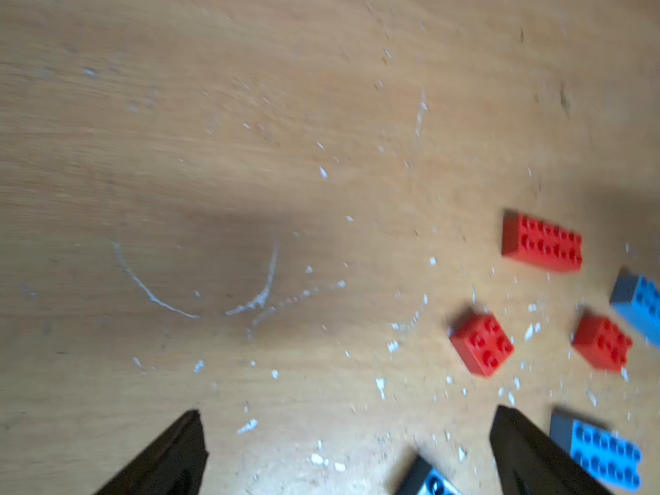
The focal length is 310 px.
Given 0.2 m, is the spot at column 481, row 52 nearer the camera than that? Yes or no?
no
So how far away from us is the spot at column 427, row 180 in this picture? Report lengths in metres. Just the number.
0.256
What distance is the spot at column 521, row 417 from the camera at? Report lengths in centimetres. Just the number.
8.4
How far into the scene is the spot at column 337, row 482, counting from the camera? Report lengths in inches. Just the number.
7.9
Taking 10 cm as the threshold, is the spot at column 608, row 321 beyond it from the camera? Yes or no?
yes
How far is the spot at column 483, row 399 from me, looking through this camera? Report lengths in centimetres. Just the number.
23.1
